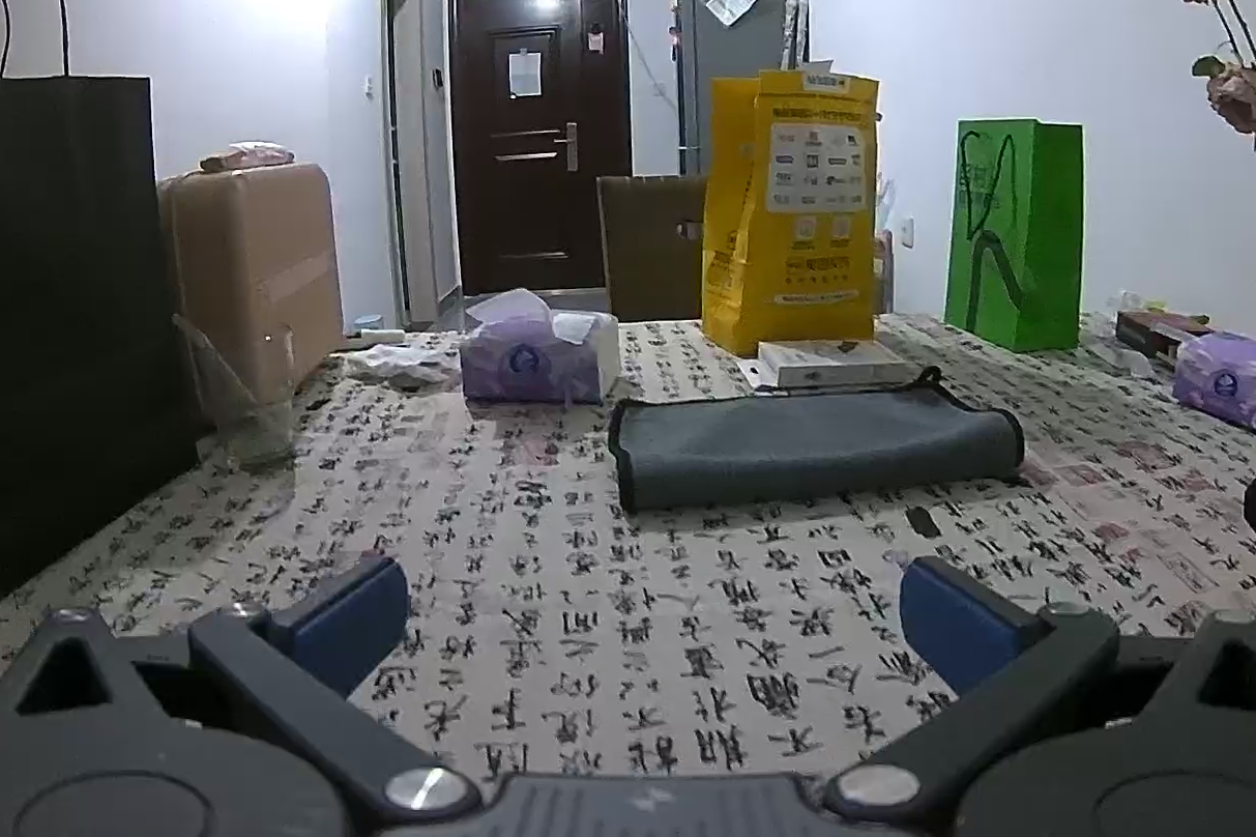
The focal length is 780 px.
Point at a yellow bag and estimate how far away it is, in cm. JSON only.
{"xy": [794, 139], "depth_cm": 76.4}
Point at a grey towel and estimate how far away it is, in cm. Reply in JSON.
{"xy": [713, 452], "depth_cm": 54.1}
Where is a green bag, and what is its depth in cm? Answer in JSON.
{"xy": [1019, 185], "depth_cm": 80.3}
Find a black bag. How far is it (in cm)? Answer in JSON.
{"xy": [0, 251], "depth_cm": 35.2}
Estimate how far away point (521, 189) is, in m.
4.949
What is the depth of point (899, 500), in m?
0.496
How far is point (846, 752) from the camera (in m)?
0.278
